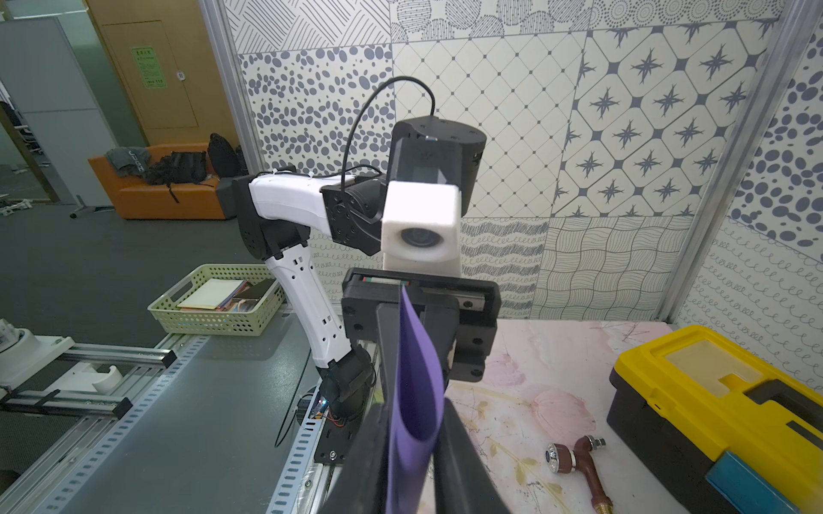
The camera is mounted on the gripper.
<question>How far back from the lens is the paper located at (416,418)? Measure in inches.</question>
<answer>3.6</answer>
